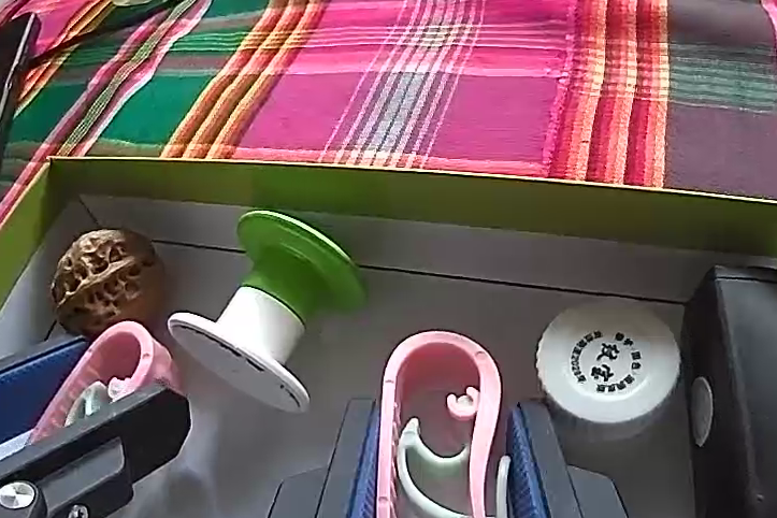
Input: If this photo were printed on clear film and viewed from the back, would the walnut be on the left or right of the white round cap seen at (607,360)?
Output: right
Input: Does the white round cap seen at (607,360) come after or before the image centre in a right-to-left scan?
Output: before
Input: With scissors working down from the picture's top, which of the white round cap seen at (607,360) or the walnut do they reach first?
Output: the walnut
